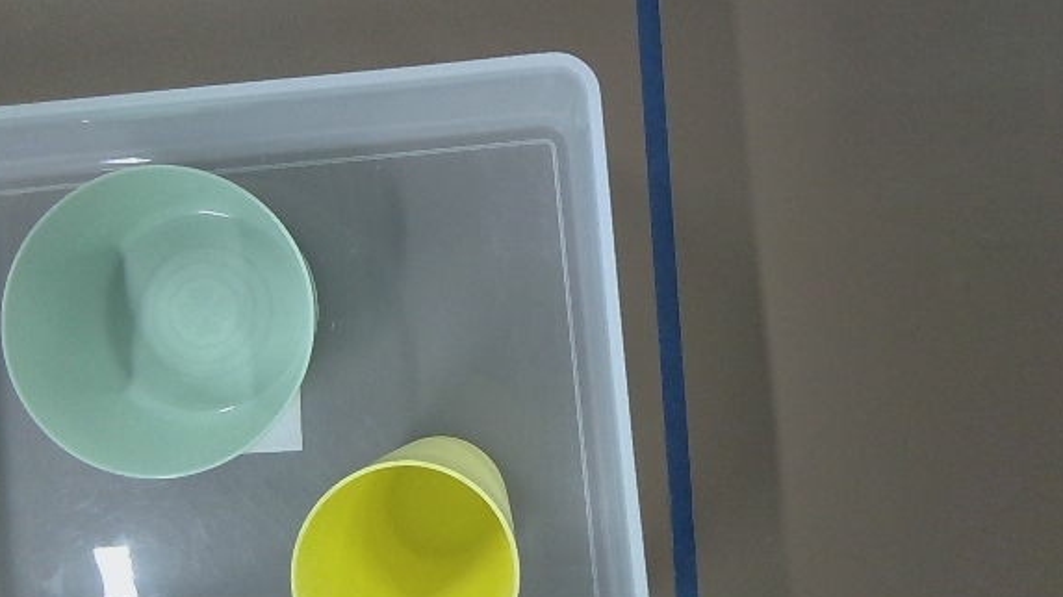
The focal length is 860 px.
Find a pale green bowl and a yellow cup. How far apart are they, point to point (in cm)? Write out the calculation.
Pale green bowl: at (158, 319), depth ≈ 37.5 cm
Yellow cup: at (403, 564), depth ≈ 35.6 cm
Difference across the image ≈ 14.8 cm
Depth difference = 37.5 - 35.6 = 1.9 cm
Total distance = √(difference across the image² + depth difference²) = √(14.8² + 1.9²) = 14.9 cm
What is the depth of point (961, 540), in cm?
37.8
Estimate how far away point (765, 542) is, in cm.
37.7
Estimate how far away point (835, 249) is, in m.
0.382
